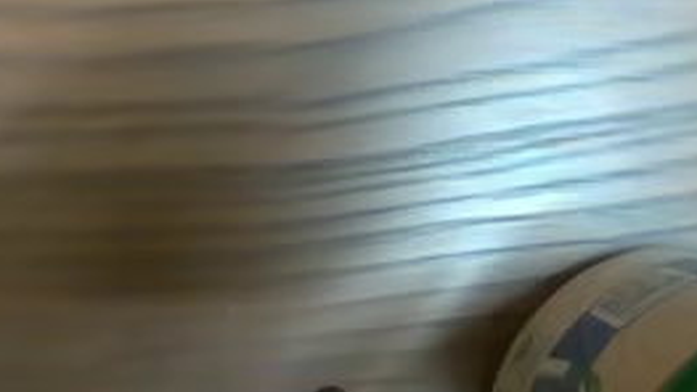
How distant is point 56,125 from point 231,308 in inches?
1.72

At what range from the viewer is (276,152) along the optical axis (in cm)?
15.2

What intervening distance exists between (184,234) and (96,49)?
3.6 cm

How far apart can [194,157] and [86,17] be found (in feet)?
0.103

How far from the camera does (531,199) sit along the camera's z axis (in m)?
0.152

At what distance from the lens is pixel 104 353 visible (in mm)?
152

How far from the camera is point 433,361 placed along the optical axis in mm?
152

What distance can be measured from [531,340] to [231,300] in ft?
0.169

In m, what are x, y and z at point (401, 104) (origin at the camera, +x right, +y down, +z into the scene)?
(0.010, -0.016, 0.152)

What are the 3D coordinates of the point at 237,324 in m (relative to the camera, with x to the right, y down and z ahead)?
(-0.019, 0.022, 0.152)

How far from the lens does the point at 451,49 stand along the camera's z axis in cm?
15.2

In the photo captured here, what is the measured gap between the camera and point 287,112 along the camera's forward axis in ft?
0.500

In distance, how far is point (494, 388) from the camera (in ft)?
0.490

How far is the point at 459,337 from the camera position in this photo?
0.152 meters

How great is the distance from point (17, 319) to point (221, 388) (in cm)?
3.6

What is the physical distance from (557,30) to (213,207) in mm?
69

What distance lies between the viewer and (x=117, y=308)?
6.00 inches

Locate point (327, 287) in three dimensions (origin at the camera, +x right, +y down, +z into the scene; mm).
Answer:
(-3, 16, 152)
